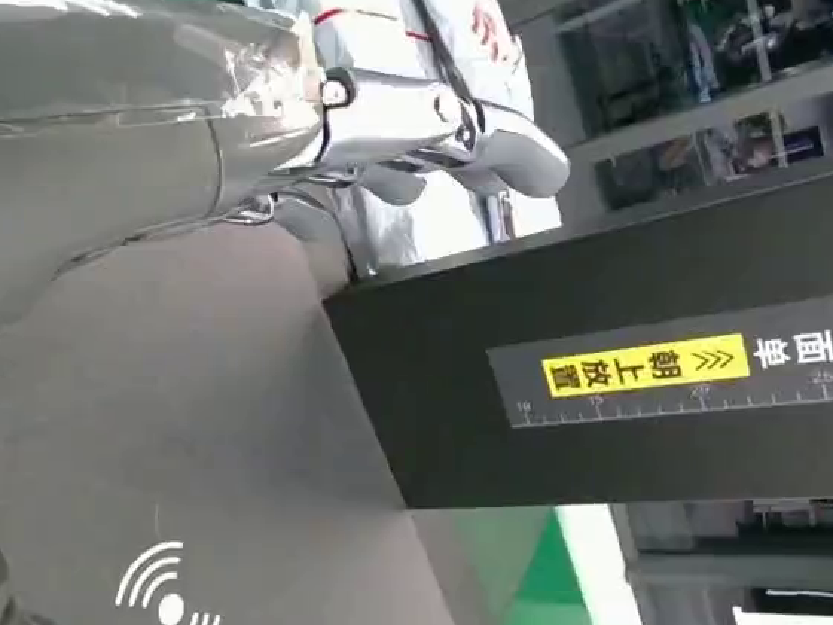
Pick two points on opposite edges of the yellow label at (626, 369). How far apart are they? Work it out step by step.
Actual span ≈ 8.7 cm
Endpoints: (545, 380), (746, 355)
Span in pixels = √((746 - 545)² + (380 - 355)²) = 203 px
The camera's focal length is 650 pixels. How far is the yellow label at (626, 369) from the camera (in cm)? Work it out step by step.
Depth = focal length · actual span / span in pixels = 650 · 8.7 / 203 = 27.9 cm
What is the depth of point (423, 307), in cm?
32.8
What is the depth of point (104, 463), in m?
0.238
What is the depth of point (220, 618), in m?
0.268
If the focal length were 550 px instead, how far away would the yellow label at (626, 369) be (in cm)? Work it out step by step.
Depth = focal length · actual span / span in pixels = 550 · 8.7 / 203 = 23.6 cm
